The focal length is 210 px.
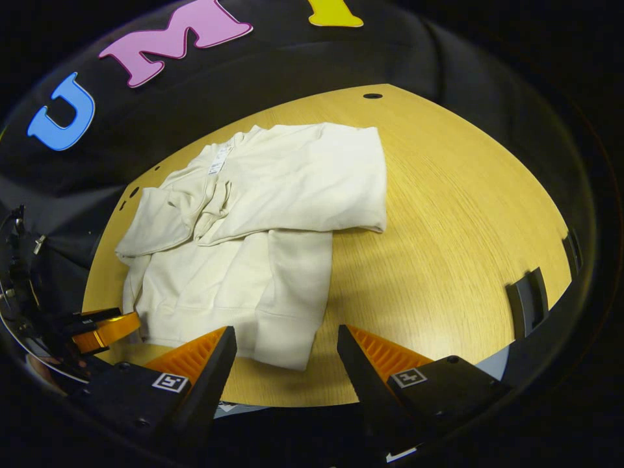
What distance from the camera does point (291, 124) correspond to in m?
0.426

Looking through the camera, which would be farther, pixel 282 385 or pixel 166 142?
pixel 166 142

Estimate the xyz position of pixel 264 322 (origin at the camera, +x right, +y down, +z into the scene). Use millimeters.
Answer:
(-41, 92, 172)

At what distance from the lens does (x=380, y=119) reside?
0.355 metres

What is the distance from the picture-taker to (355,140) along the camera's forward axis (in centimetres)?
30.8

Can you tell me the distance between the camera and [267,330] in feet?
0.549

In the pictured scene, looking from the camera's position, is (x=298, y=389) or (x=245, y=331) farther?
(x=245, y=331)

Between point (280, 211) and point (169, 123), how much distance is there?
0.554m

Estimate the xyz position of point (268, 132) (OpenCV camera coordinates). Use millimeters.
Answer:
(-86, -250, 398)

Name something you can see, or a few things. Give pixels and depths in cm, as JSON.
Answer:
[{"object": "sweatshirt", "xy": [229, 285], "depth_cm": 20.5}]

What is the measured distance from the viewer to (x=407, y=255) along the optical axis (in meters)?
0.196

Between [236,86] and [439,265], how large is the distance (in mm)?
643

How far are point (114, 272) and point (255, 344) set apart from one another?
43.0 centimetres

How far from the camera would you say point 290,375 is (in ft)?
0.497

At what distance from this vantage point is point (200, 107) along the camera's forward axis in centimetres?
43.7

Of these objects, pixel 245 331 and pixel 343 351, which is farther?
pixel 245 331

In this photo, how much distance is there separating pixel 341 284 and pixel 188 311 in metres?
0.185

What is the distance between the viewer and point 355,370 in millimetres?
93
